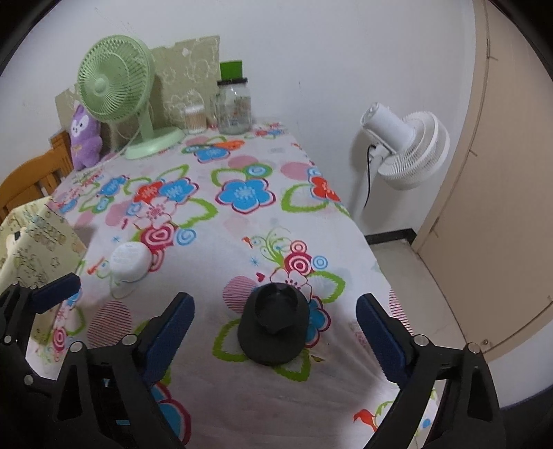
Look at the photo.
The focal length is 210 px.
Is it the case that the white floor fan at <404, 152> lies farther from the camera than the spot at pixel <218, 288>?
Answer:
Yes
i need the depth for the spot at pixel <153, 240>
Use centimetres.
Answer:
22.4 centimetres
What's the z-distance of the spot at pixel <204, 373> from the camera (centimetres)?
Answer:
13.0 centimetres
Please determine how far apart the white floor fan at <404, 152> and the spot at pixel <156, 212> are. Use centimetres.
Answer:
62.3 centimetres
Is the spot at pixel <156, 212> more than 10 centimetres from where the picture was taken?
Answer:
Yes
